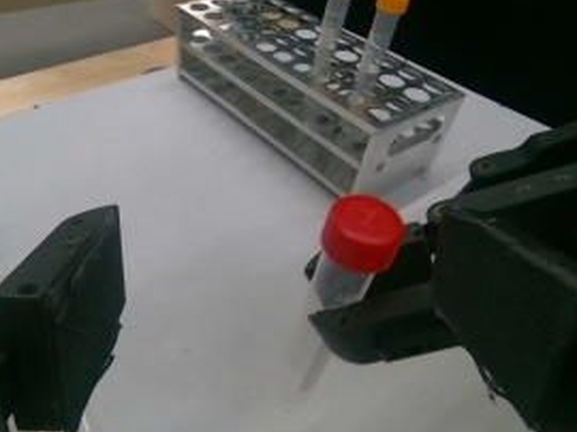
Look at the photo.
Question: How wide is the red cap at 364,225 where the fingers would close on it?
Answer: about 0.020 m

